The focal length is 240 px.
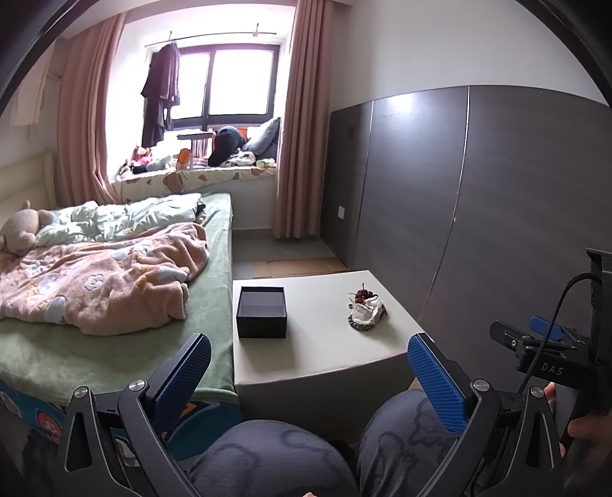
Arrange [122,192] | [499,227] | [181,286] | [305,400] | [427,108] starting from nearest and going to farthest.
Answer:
1. [305,400]
2. [181,286]
3. [499,227]
4. [427,108]
5. [122,192]

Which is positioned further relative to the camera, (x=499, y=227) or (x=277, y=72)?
(x=277, y=72)

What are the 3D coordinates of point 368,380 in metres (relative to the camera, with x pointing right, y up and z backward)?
(0.130, -0.244, -0.450)

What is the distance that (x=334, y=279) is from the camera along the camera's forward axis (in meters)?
0.71

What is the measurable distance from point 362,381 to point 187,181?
190.2cm

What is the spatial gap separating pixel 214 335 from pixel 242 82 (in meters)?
2.91

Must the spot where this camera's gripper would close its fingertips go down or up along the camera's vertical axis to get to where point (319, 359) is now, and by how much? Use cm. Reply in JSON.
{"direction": "down", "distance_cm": 14.6}

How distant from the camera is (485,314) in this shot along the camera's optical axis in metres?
0.63

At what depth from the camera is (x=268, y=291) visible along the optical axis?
0.54 metres

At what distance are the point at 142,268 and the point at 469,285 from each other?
1014 millimetres

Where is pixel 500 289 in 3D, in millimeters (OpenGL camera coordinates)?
(621, -74, -569)

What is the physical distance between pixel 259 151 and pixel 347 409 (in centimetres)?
205.2

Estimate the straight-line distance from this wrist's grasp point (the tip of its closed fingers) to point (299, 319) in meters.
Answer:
0.42

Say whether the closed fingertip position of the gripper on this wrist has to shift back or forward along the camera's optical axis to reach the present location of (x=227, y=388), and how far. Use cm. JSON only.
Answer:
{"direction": "forward", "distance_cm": 22.5}

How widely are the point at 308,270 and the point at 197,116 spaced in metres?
2.27

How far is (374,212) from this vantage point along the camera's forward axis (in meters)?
1.30

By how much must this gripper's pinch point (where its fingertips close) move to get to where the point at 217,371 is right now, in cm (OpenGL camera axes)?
(-16.5, -15.8, -24.9)

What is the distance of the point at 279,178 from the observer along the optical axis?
1.75m

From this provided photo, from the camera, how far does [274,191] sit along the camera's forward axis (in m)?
1.94

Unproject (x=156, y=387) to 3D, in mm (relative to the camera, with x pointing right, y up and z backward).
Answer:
(-55, -44, -64)

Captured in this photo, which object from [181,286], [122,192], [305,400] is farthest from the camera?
[122,192]

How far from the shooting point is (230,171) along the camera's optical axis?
1752 mm

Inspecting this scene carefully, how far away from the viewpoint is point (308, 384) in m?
0.40

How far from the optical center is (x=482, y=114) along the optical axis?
0.51 meters

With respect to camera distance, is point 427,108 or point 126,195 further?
point 126,195

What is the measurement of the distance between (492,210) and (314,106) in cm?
158.1
